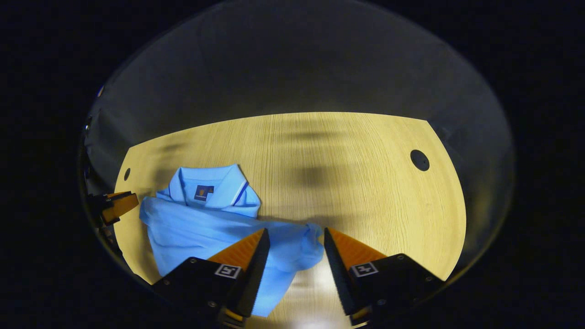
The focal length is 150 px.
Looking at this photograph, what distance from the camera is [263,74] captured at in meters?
0.187

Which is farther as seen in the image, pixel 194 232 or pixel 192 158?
pixel 192 158

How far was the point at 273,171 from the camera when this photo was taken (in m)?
0.239

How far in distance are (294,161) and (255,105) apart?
0.157 metres

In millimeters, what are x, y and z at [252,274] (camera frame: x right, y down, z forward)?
(-27, 82, 72)

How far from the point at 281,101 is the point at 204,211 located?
0.262m

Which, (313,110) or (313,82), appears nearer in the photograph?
(313,82)

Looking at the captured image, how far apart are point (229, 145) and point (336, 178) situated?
216 millimetres

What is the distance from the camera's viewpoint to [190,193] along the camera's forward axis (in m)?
0.222

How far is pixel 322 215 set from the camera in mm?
194

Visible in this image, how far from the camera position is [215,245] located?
166mm

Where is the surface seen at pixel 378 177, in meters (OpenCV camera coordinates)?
(0.143, 0.019, 0.218)

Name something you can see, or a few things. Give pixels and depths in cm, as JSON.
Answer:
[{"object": "wooden table", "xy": [356, 183], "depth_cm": 21.7}, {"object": "light blue polo shirt", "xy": [205, 224], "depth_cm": 17.6}]

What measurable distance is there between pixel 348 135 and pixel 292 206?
0.188 metres

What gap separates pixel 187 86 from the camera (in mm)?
172

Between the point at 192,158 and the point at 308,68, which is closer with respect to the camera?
the point at 308,68

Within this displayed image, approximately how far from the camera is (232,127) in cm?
30.6

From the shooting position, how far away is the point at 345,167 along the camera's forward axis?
0.234 m
